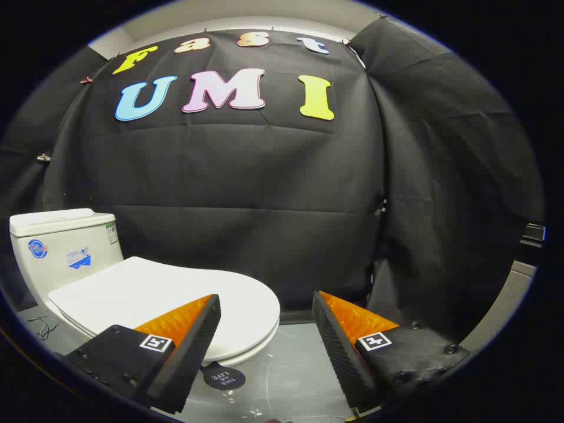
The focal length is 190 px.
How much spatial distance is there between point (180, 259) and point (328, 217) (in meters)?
0.636

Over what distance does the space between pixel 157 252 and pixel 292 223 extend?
56.8 cm

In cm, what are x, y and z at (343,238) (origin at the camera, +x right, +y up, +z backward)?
(26.9, -13.4, -80.3)

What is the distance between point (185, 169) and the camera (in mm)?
657

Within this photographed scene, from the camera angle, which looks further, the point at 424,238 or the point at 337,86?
the point at 337,86

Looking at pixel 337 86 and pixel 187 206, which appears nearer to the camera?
pixel 187 206

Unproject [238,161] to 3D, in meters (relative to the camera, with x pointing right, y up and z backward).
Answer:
(-0.161, 0.218, -0.698)

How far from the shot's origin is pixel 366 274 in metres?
0.852

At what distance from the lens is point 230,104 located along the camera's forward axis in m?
0.673

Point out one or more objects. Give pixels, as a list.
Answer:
- thin cable [44, 329]
- small dark round tag [224, 376]

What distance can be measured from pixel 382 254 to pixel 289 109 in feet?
2.833

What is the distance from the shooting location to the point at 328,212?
77.8cm

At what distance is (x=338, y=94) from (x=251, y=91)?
0.416 meters

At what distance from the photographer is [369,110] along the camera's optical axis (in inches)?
30.77

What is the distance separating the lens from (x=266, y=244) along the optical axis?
2.422 ft

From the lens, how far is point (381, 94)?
2.412 ft

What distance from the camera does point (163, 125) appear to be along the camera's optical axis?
2.038 feet

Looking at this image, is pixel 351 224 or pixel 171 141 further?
pixel 351 224
